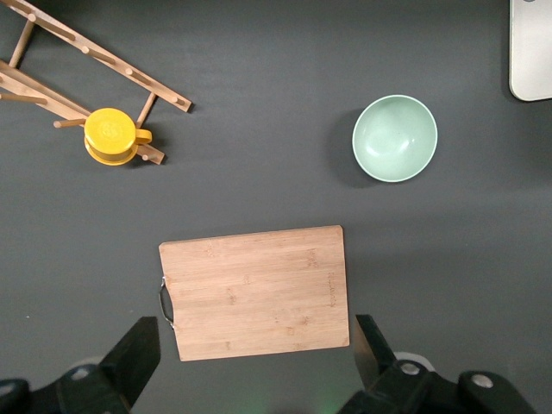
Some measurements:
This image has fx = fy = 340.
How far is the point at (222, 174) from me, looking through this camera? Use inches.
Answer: 23.2
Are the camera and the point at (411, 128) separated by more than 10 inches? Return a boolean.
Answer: True
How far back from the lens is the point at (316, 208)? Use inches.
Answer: 23.7
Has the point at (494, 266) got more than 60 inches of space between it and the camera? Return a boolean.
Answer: False
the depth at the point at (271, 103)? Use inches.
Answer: 22.2
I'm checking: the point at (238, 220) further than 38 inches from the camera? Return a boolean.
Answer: False
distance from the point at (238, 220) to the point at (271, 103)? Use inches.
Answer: 8.3
